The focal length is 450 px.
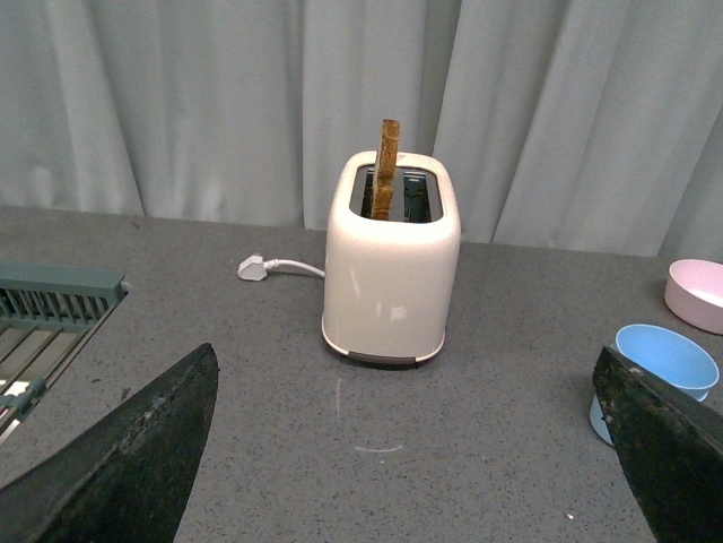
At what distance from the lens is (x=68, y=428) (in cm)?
40.2

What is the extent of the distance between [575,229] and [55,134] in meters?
0.82

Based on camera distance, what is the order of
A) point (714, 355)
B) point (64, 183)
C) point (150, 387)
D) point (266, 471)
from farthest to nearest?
point (64, 183), point (714, 355), point (266, 471), point (150, 387)

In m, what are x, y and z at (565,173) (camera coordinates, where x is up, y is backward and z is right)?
(0.149, -0.640, 0.291)

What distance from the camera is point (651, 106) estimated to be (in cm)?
59.0

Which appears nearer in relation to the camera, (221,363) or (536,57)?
(221,363)

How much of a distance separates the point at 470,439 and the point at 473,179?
15.55 inches

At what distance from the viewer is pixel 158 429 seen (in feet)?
0.24

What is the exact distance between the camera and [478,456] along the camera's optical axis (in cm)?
40.0

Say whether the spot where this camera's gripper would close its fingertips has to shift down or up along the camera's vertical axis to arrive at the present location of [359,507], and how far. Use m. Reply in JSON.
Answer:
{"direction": "down", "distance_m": 0.163}

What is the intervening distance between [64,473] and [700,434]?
3.78 inches

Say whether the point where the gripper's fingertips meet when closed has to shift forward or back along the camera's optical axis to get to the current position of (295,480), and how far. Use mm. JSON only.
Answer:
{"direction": "forward", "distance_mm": 270}

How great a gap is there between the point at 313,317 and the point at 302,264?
0.09m

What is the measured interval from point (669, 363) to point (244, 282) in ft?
1.59

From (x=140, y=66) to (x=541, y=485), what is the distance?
2.325 ft

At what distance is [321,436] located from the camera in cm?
40.9

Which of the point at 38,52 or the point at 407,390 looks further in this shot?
the point at 38,52

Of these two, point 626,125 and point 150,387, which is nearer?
point 150,387

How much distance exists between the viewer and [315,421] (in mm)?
423

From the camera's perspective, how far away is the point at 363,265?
41.4cm

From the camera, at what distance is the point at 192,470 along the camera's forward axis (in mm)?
88

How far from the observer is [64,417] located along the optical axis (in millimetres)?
411

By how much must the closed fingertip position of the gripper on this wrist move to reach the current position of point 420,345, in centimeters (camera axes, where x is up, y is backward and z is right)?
(-5.1, -36.4, 5.1)

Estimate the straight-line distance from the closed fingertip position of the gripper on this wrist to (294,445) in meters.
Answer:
0.33

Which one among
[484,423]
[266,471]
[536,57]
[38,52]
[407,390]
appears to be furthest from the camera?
[38,52]

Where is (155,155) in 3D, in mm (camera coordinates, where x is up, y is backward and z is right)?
(193, -705, -324)

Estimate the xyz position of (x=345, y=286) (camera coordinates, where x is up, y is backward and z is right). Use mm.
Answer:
(-8, -434, -15)
